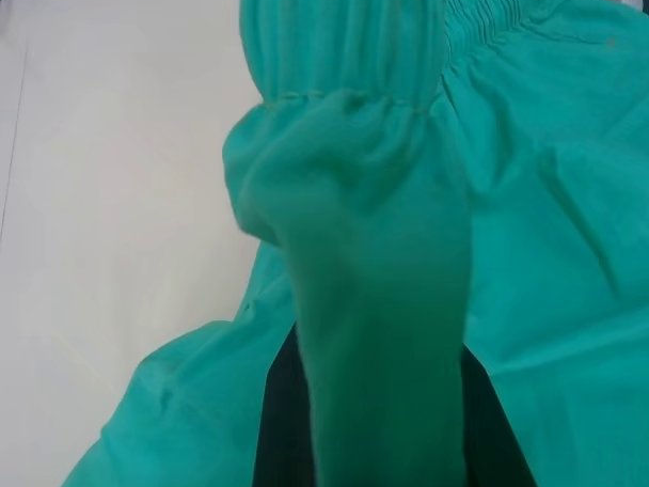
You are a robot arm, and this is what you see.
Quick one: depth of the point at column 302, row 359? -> 6.9 cm.
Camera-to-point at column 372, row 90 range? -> 7.4 cm.
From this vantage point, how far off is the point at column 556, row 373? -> 13.7 cm.
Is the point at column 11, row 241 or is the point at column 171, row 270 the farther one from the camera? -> The point at column 11, row 241.
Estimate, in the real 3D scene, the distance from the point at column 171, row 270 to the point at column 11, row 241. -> 15.4 cm.
